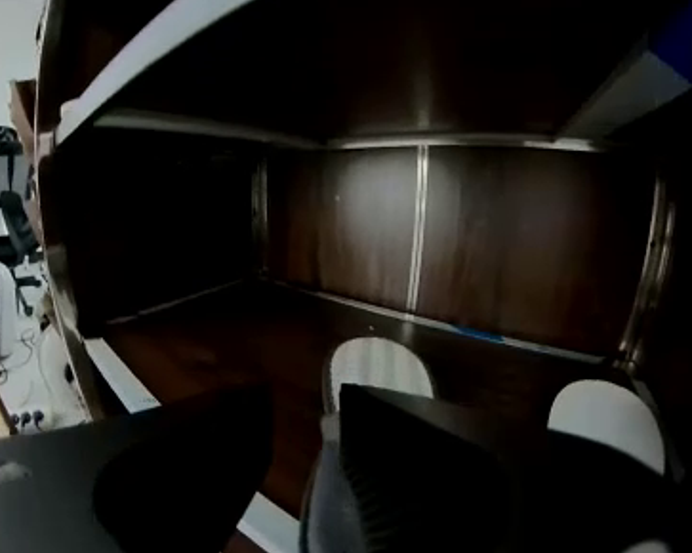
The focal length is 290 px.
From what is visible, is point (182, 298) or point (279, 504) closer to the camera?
point (279, 504)

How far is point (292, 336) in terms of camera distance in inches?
16.10

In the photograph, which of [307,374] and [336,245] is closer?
[307,374]

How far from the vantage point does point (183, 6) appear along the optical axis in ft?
0.246

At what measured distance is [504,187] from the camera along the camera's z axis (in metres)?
0.385

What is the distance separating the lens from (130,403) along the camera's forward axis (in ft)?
0.782

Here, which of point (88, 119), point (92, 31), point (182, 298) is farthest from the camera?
point (182, 298)

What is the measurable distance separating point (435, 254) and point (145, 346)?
1.486 feet

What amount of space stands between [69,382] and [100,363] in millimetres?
551

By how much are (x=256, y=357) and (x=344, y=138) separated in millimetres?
379

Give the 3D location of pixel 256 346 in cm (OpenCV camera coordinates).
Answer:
(-12.0, 9.6, 37.4)

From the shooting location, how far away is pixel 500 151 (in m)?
0.374

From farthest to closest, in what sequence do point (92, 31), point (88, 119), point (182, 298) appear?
1. point (182, 298)
2. point (92, 31)
3. point (88, 119)

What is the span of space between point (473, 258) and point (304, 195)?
0.337 m

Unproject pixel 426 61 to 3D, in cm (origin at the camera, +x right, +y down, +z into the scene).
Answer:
(5.2, -12.5, 14.4)

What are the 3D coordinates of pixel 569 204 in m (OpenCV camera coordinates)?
(0.314, -0.091, 0.350)

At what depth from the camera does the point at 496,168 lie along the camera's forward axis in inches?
15.10

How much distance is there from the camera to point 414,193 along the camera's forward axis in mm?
451

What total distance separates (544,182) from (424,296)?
0.830ft

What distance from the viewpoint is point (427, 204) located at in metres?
0.446

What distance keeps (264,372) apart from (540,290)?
0.398 meters

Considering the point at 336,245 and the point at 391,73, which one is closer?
the point at 391,73

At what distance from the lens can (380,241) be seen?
0.501 m
